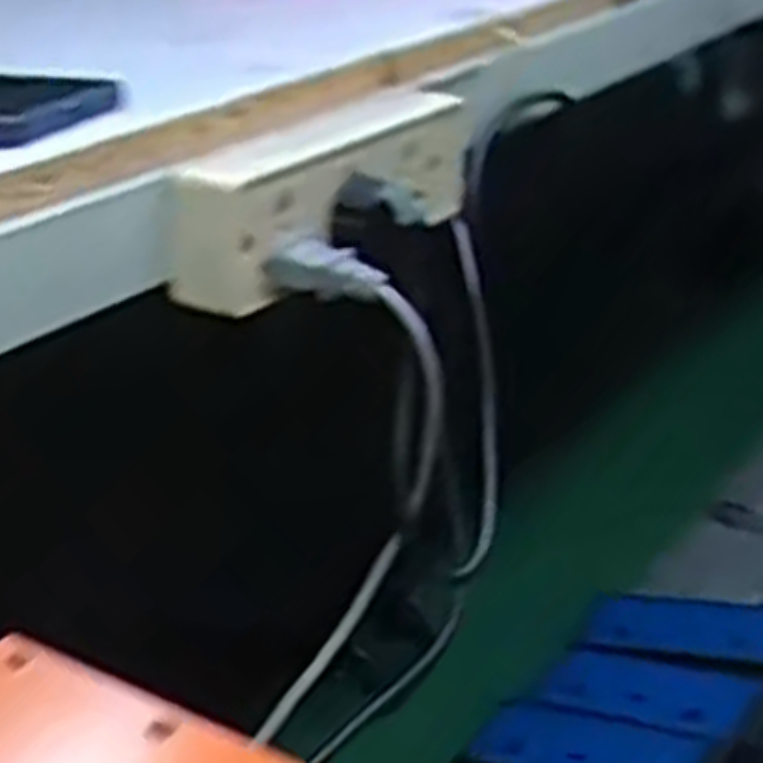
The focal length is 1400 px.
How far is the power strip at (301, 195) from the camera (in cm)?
54.5
